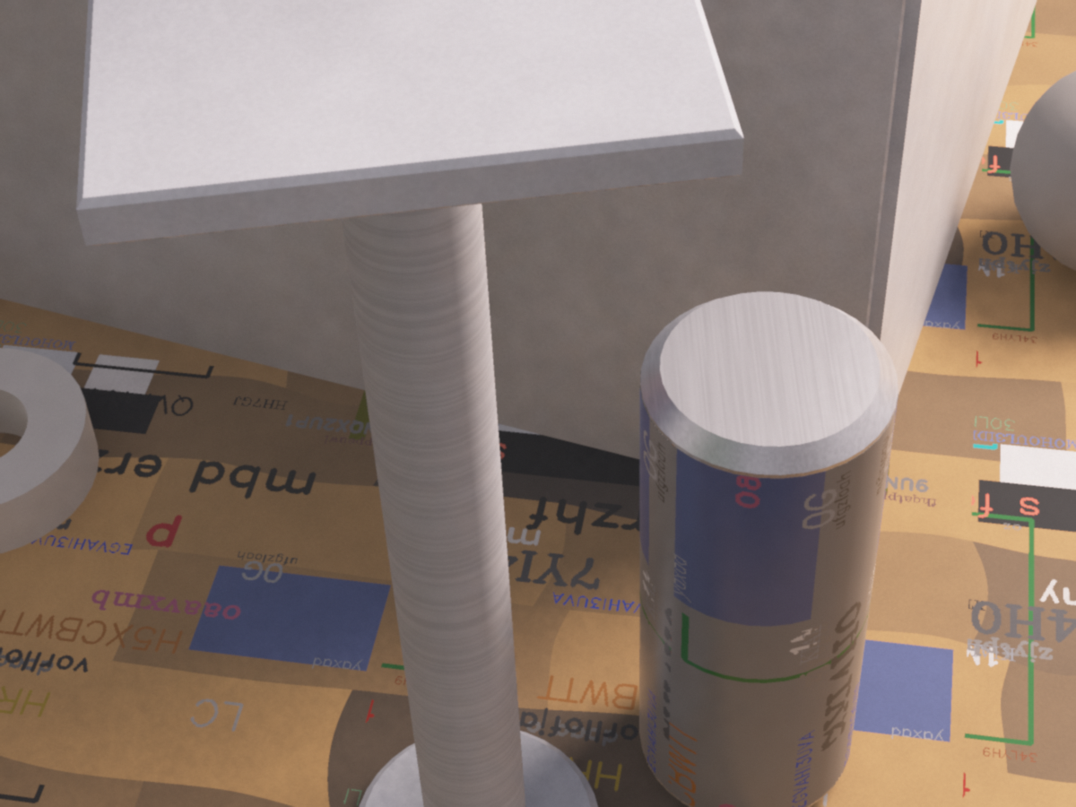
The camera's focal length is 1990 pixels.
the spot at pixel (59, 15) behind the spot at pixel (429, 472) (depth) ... 16.0 centimeters
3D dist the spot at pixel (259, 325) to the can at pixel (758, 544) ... 23.1 centimeters
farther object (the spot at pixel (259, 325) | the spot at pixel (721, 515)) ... The spot at pixel (259, 325)
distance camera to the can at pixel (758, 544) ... 40.8 centimeters
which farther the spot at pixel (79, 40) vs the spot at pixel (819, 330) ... The spot at pixel (79, 40)
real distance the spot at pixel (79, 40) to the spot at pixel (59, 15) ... 0.8 centimeters
